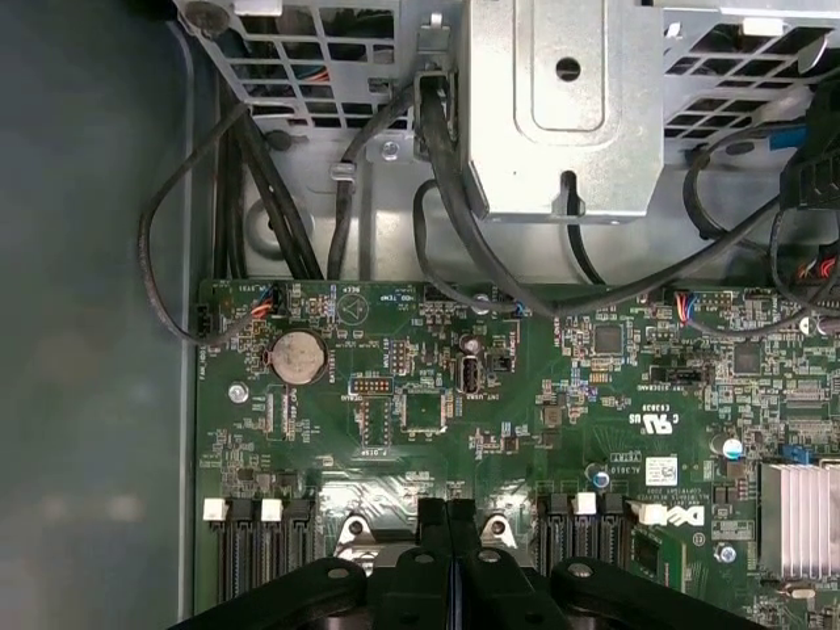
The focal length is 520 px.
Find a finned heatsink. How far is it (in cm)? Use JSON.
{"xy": [801, 504], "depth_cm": 20.0}
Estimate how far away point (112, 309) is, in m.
0.146
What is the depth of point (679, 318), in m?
0.210
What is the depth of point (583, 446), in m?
0.207
